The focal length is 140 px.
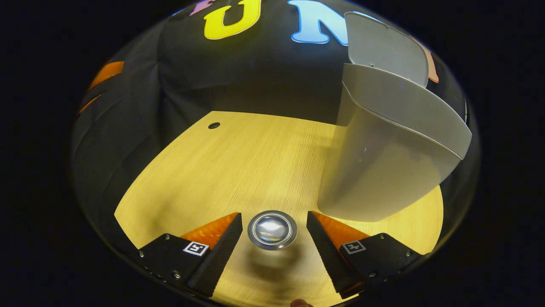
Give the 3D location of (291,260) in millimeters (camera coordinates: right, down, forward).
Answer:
(33, 206, 175)

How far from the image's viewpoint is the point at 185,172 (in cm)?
34.4

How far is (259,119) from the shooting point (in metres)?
0.549

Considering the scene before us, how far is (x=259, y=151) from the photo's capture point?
398 millimetres

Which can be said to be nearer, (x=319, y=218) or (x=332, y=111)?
(x=319, y=218)

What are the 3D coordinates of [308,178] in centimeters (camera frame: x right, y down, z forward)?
(8.4, 5.7, 31.2)

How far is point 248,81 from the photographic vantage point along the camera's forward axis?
0.446 metres

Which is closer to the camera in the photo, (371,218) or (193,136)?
(371,218)

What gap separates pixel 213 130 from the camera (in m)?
0.507

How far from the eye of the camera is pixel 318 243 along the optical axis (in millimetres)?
97

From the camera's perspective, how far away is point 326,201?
21.7 centimetres

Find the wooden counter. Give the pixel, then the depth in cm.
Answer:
(239,161), 37.0 cm

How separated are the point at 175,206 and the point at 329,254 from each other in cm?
34.8

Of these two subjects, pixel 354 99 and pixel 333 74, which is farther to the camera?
pixel 333 74

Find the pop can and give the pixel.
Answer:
[272,229]

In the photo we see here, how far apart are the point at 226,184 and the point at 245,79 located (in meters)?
0.435

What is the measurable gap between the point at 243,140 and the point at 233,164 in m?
0.114

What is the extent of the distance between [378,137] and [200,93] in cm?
72.3

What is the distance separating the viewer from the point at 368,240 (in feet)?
0.200

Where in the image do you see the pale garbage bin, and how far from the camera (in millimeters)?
(383, 170), 118 millimeters
